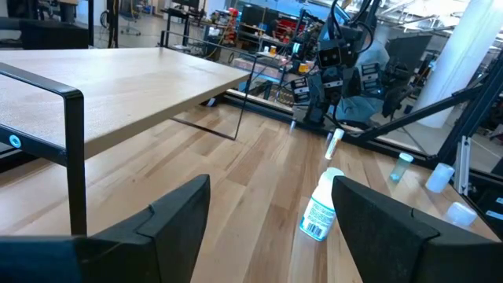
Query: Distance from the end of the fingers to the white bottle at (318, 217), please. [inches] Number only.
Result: 9.7
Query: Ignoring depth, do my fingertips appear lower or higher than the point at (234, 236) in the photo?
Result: higher
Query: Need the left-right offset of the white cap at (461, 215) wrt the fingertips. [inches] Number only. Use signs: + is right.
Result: 11.9
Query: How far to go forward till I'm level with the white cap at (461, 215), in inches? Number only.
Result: 8.8
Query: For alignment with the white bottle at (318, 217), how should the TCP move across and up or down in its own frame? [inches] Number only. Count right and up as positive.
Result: 2.9, -5.8
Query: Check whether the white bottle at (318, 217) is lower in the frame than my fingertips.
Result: yes
